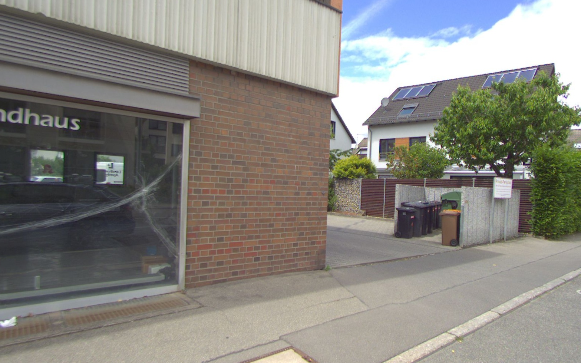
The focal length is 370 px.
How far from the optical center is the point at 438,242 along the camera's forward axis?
397 inches

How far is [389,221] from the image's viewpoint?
15587 mm

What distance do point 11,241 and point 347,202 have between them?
14.6 meters

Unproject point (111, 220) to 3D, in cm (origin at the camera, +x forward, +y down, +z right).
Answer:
(1244, 127, -596)

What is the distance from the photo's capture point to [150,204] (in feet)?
15.4

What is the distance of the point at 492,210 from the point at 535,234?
8.84ft

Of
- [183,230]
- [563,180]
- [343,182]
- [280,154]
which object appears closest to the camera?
[183,230]

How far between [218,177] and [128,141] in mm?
10887

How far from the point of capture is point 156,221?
4.79 meters

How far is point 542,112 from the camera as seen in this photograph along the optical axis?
40.5 feet

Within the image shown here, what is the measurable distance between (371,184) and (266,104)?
13166 millimetres

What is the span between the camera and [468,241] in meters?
9.98

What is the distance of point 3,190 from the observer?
12396 millimetres

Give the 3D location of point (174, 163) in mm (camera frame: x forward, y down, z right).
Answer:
(4898, -228, -1518)

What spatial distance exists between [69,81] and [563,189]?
45.1ft

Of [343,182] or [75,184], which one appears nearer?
[75,184]

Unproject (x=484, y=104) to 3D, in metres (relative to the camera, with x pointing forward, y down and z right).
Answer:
(14.35, -2.94, 7.61)

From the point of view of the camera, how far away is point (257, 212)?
223 inches

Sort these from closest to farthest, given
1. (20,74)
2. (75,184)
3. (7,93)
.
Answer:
(20,74)
(7,93)
(75,184)

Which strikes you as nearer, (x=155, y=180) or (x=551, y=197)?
(x=155, y=180)

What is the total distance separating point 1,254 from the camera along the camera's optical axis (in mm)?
6563

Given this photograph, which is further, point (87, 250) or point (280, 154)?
point (87, 250)

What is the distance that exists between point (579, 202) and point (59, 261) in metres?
15.5
